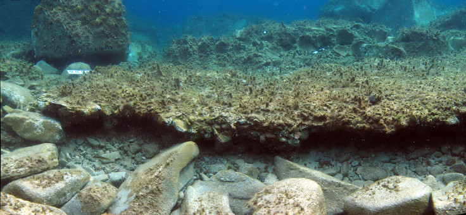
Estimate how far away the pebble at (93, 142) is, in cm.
442.2
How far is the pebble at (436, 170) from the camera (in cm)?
379.7
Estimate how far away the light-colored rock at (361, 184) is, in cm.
388.3
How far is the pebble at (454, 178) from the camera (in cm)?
353.7
